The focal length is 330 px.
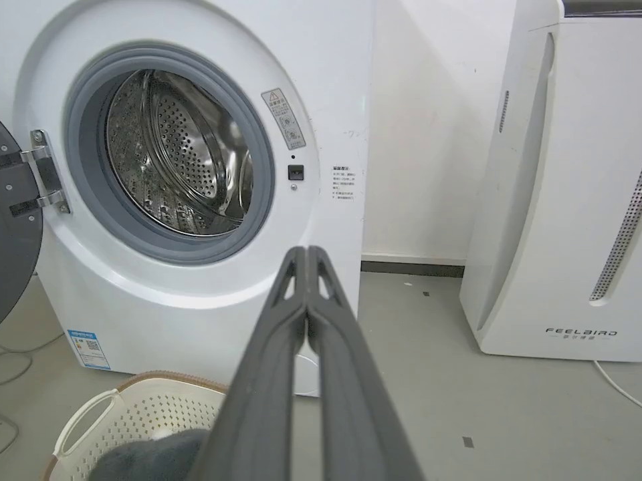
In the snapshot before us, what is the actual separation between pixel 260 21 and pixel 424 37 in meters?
0.576

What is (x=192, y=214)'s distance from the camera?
34.22 inches

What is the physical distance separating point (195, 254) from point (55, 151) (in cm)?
27.4

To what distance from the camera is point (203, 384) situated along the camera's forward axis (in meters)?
0.538

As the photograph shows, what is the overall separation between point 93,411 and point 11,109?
1.575ft

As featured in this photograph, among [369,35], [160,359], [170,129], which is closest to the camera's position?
[369,35]

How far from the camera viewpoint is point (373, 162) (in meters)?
0.931

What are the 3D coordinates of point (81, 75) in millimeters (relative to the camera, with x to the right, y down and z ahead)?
(-336, -234, 430)

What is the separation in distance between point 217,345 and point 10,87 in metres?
0.524

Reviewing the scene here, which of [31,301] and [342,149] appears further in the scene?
[31,301]

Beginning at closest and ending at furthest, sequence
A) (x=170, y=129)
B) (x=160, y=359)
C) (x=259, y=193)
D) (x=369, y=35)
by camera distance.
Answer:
1. (x=369, y=35)
2. (x=259, y=193)
3. (x=160, y=359)
4. (x=170, y=129)

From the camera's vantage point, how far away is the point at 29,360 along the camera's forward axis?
0.751 metres

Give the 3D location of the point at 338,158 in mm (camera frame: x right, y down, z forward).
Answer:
(22, -107, 429)

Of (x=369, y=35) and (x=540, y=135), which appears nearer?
(x=369, y=35)

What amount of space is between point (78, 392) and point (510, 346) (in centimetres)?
96.3

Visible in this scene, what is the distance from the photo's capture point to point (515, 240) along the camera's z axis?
2.176 ft

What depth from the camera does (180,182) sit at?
34.66 inches

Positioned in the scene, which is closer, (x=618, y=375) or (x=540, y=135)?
(x=540, y=135)

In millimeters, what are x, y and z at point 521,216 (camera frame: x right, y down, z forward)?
(378, -47, 638)

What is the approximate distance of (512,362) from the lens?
2.522 ft

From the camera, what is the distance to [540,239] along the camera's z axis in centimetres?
61.2

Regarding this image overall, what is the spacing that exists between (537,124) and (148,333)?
79.5 cm

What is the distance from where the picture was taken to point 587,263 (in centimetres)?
62.1
